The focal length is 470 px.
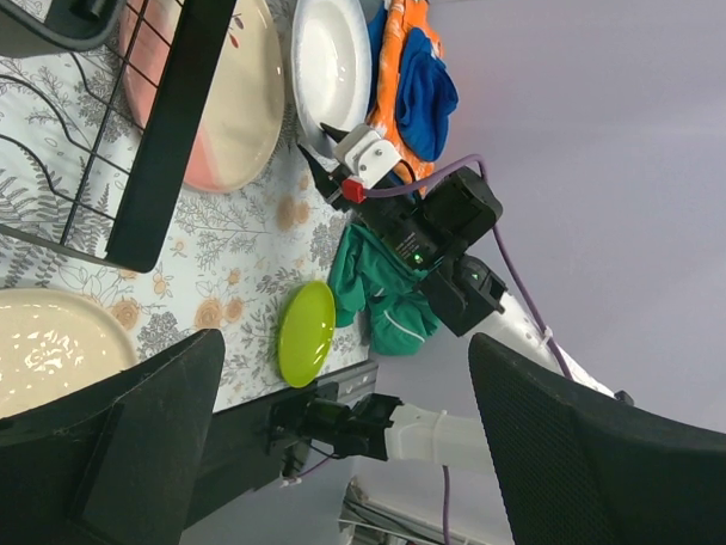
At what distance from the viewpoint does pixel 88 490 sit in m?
0.07

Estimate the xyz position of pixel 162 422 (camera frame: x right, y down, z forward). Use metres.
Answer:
(-0.043, 0.032, 0.099)

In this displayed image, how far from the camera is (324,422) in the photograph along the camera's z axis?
66.8cm

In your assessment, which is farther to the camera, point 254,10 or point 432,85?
point 432,85

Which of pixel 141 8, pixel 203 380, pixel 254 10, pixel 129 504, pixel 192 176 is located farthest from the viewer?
pixel 254 10

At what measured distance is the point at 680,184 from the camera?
791mm

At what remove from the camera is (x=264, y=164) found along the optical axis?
50.5cm

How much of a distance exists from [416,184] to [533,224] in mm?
472

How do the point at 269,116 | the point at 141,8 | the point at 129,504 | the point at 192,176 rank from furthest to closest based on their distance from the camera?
the point at 269,116, the point at 192,176, the point at 141,8, the point at 129,504

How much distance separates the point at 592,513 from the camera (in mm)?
72

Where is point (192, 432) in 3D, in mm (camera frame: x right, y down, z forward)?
(-44, 41, 117)

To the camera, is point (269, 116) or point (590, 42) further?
point (590, 42)

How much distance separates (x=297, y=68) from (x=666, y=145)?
2.158 feet

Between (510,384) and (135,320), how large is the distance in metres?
0.37

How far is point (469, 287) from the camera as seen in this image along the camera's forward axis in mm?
482

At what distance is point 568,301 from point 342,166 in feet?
1.89

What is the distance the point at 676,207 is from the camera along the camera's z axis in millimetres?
790

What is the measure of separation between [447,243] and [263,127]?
23.2 centimetres

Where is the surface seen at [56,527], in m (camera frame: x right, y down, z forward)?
(-0.044, 0.037, 0.064)

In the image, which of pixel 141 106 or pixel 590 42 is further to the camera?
pixel 590 42

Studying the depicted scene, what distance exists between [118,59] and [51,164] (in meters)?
0.10

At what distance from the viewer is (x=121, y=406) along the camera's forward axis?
8.1 centimetres

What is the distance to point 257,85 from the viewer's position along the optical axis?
1.583ft
